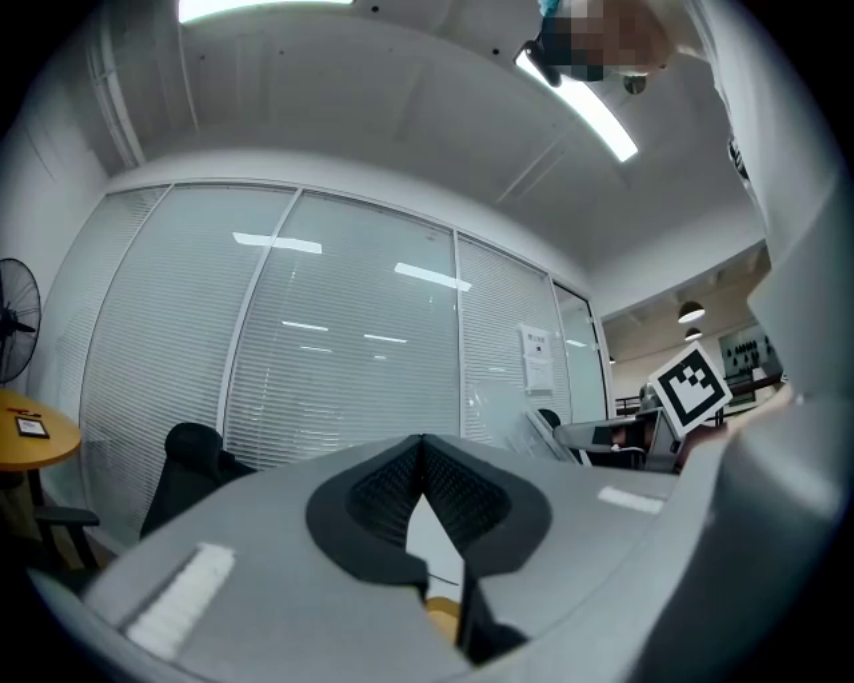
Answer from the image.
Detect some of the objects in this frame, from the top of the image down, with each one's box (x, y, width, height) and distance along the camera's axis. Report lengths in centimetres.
- ceiling light: [232, 232, 90, 21], 91.7 cm
- ceiling light: [395, 263, 76, 29], 113.1 cm
- white paper notice: [519, 324, 32, 36], 143.5 cm
- white paper notice: [524, 358, 30, 33], 134.7 cm

